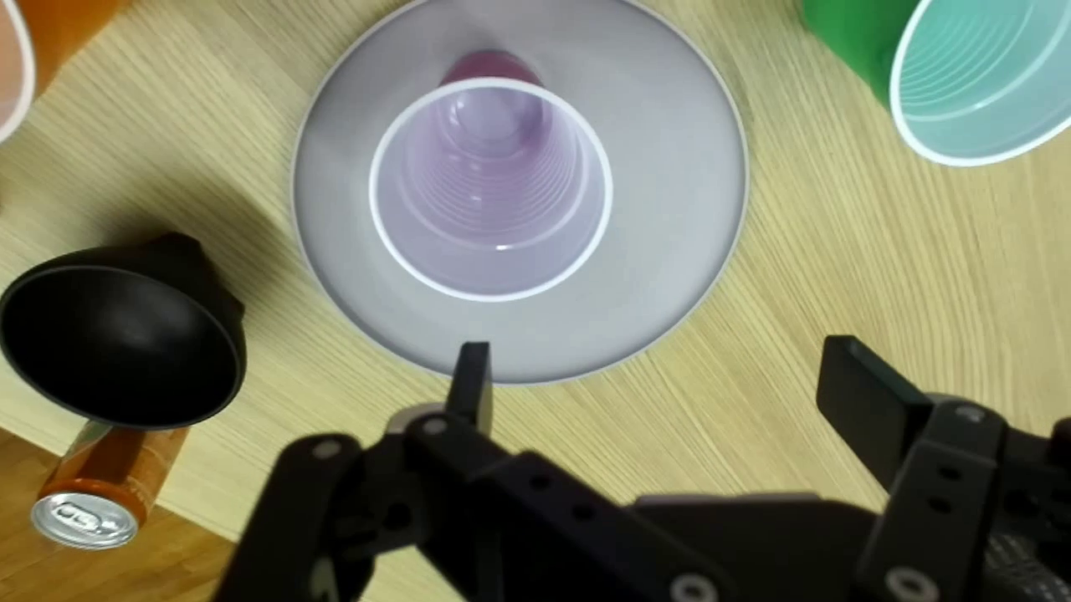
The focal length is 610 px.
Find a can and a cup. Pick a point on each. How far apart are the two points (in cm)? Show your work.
Can: pixel (117, 481), depth ≈ 35.3 cm
Cup: pixel (493, 201), depth ≈ 30.9 cm
Gap across the image ≈ 26.9 cm
Depth gap = 35.3 − 30.9 = 4.4 cm
Distance = √(gap across the image² + depth gap²) = √(26.9² + 4.4²) = 27.3 cm
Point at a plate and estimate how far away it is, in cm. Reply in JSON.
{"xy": [669, 208], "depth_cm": 37.6}
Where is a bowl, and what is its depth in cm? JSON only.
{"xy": [125, 342], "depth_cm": 38.2}
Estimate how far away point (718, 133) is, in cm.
34.3
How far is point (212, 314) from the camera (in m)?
0.326
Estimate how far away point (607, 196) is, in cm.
23.5
